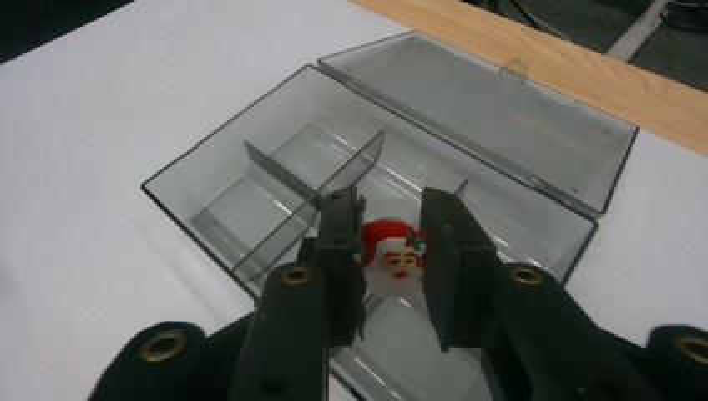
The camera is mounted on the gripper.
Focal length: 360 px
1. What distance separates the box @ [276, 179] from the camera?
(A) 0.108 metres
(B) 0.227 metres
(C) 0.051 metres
(B) 0.227 metres
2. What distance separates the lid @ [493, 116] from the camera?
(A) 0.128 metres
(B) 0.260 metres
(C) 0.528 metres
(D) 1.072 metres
(B) 0.260 metres
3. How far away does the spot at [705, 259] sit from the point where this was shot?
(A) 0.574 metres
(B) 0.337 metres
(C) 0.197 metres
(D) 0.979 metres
(C) 0.197 metres
